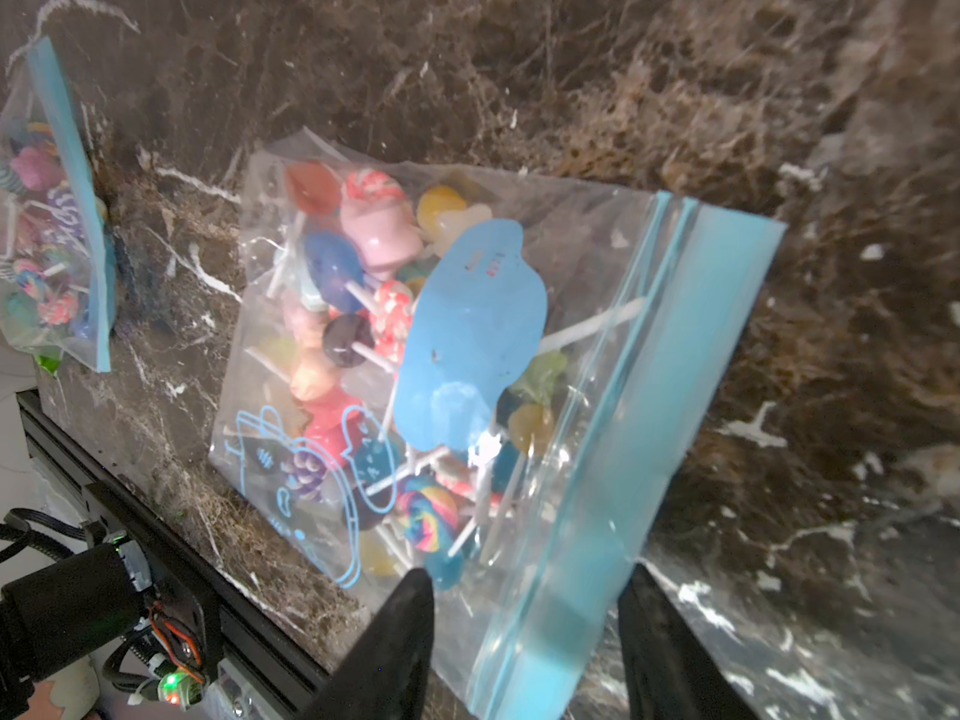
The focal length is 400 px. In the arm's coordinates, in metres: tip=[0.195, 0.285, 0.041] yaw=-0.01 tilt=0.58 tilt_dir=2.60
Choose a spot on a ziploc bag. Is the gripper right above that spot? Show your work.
Ziploc bag: pixel (69, 306)
Going straight down, the gripper lands at: (580, 518)
Offset right in the picture ≈ -0.326 m
Offset up in the picture ≈ 0.051 m
Picture right, in the arm's axes = (cos(yaw), sin(yaw)) = (cos(-0.01), sin(-0.01)) = (1.000, -0.010)
Picture up, in the arm's axes = (-sin(yaw), cos(yaw)) = (0.010, 1.000)
Move = offset right × picture right + offset up × picture up = -0.326 × (1.000, -0.010) + 0.051 × (0.010, 1.000) = (-0.325, 0.054) m
New position = tip + move = (0.195, 0.285) + (-0.325, 0.054) = (-0.130, 0.339) m
Distance to move = √((-0.325)² + 0.054²) = 0.329 m
Lined up (within 0.02 m)? 0.329 ≥ 0.02, so no
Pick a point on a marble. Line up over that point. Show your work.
Marble: pixel (873, 551)
Going straight down, the gripper lands at: (580, 518)
Offset right in the picture ≈ 0.068 m
Offset up in the picture ≈ 0.012 m (measured in the arm's xy plane; from this camera angle, the point appears below the landing spot)
Picture right, in the arm's axes = (cos(yaw), sin(yaw)) = (cos(-0.01), sin(-0.01)) = (1.000, -0.010)
Picture up, in the arm's axes = (-sin(yaw), cos(yaw)) = (0.010, 1.000)
Move = offset right × picture right + offset up × picture up = 0.068 × (1.000, -0.010) + 0.012 × (0.010, 1.000) = (0.068, 0.011) m
New position = tip + move = (0.195, 0.285) + (0.068, 0.011) = (0.263, 0.296) m
Distance to move = √(0.068² + 0.011²) = 0.069 m
Lined up before moving (within 0.02 m)? 0.069 ≥ 0.02, so no
